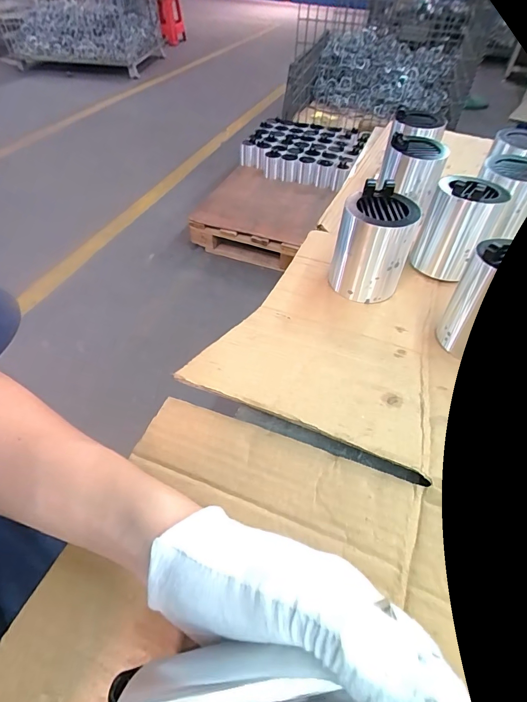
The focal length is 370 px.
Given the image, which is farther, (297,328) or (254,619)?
(297,328)

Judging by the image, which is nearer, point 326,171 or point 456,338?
point 456,338

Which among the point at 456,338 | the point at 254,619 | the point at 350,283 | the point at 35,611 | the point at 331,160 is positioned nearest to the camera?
the point at 254,619

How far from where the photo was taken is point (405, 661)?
0.351 feet

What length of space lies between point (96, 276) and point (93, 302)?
0.232 metres

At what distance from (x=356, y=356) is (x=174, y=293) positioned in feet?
4.734

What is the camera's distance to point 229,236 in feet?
5.748

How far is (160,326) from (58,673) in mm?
1406

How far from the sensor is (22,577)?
299mm

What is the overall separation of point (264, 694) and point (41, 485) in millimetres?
149

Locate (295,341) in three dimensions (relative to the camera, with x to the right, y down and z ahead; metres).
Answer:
(0.034, -0.010, 0.403)

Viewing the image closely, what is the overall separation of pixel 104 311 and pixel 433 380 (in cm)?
151.6

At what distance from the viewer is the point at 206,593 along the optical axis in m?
0.149

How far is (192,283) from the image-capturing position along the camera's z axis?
5.724 ft

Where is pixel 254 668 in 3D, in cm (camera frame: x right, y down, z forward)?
(-0.3, 11.6, 13.7)

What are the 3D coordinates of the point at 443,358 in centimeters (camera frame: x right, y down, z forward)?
(20.3, 0.8, 42.1)

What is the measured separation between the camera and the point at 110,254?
194.2cm

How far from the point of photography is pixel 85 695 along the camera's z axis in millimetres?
193

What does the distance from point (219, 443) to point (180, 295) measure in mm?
1481

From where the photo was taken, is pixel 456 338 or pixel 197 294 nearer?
pixel 456 338

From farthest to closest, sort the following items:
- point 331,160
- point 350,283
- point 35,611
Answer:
1. point 331,160
2. point 350,283
3. point 35,611

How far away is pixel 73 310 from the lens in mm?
1582

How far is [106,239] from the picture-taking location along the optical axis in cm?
184.1
